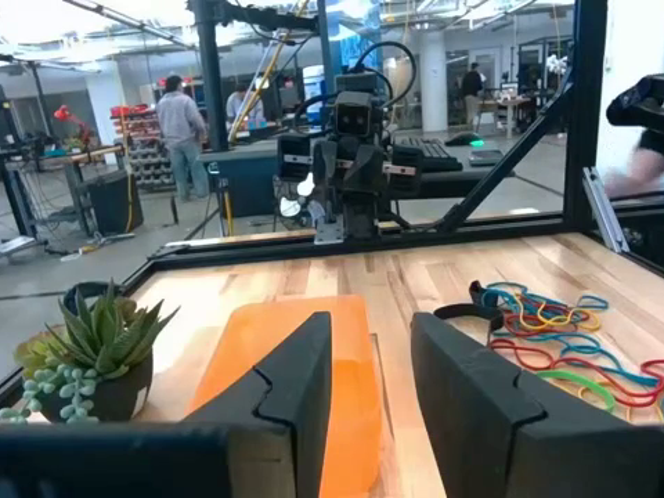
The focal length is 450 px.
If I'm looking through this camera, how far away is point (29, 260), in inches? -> around 111.8 inches
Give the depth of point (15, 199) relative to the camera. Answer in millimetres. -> around 3223 millimetres
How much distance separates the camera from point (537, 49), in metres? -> around 3.241 metres
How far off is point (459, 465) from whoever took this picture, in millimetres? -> around 76 millimetres
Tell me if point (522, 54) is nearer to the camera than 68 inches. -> no
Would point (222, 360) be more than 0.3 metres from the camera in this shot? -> yes
